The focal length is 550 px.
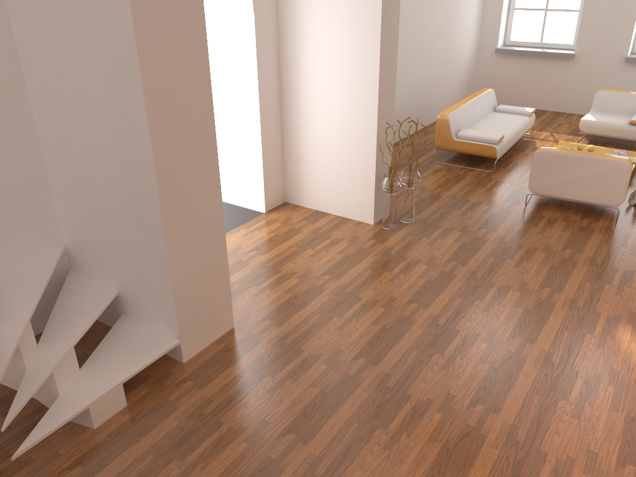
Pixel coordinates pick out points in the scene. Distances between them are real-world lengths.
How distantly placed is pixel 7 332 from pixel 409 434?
229 cm

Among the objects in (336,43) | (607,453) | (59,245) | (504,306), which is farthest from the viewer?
(336,43)

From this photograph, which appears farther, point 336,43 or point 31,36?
point 336,43

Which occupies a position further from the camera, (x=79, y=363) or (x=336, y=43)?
(x=336, y=43)

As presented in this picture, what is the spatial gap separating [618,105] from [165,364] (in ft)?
24.8

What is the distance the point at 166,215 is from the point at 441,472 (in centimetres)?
206

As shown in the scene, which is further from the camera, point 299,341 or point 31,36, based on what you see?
point 299,341

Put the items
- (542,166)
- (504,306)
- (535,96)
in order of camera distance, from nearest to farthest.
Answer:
1. (504,306)
2. (542,166)
3. (535,96)

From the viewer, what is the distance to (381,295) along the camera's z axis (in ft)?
14.4

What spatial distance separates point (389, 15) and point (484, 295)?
2547 millimetres

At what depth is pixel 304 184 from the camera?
5.90 m

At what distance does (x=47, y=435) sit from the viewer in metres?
2.88

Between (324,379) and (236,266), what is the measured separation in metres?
1.67

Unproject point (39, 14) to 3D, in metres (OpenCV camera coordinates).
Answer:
(-1.58, -1.27, 3.12)

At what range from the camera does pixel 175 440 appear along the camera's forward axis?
3060 mm

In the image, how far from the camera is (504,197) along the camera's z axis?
20.4 ft

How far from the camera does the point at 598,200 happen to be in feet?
18.2

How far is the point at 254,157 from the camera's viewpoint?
5.68m

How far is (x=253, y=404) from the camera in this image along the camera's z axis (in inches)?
130

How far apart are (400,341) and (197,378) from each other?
140 cm

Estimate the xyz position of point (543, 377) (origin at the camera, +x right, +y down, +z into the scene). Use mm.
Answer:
(1430, 882, 3499)

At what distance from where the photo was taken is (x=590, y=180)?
551cm

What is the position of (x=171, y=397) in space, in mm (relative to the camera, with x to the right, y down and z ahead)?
(-894, 973, 3365)
